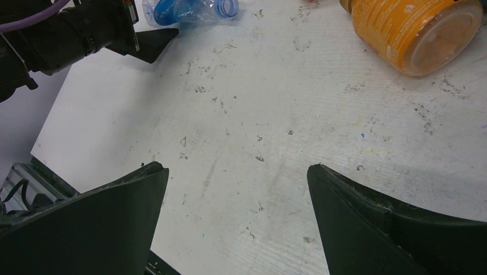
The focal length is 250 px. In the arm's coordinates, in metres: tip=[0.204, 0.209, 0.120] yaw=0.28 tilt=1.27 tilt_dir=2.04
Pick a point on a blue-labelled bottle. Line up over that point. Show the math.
Blue-labelled bottle: at (166, 12)
Going straight down, the gripper lands at: (300, 190)
Gap right in the picture ≈ -0.180 m
Gap up in the picture ≈ 0.285 m
Picture right, in the arm's axes = (cos(yaw), sin(yaw)) = (cos(0.28), sin(0.28)) = (0.961, 0.276)
Picture up, in the arm's axes = (-sin(yaw), cos(yaw)) = (-0.276, 0.961)
Move = gap right · picture right + gap up · picture up = -0.180 · (0.961, 0.276) + 0.285 · (-0.276, 0.961) = (-0.252, 0.224) m
New position = tip + move = (0.204, 0.209) + (-0.252, 0.224) = (-0.048, 0.433) m
Length of the move = √((-0.252)² + 0.224²) = 0.337 m
Lined up to begin with (within 0.02 m)? 0.337 ≥ 0.02, so no
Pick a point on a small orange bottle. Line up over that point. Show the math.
Small orange bottle: at (418, 31)
Going straight down, the gripper lands at: (300, 190)
Gap right in the picture ≈ 0.115 m
Gap up in the picture ≈ 0.099 m
Picture right, in the arm's axes = (cos(yaw), sin(yaw)) = (cos(0.28), sin(0.28)) = (0.961, 0.276)
Picture up, in the arm's axes = (-sin(yaw), cos(yaw)) = (-0.276, 0.961)
Move = gap right · picture right + gap up · picture up = 0.115 · (0.961, 0.276) + 0.099 · (-0.276, 0.961) = (0.083, 0.127) m
New position = tip + move = (0.204, 0.209) + (0.083, 0.127) = (0.287, 0.336) m
Length of the move = √(0.083² + 0.127²) = 0.152 m
Lined up to begin with (within 0.02 m)? 0.152 ≥ 0.02, so no
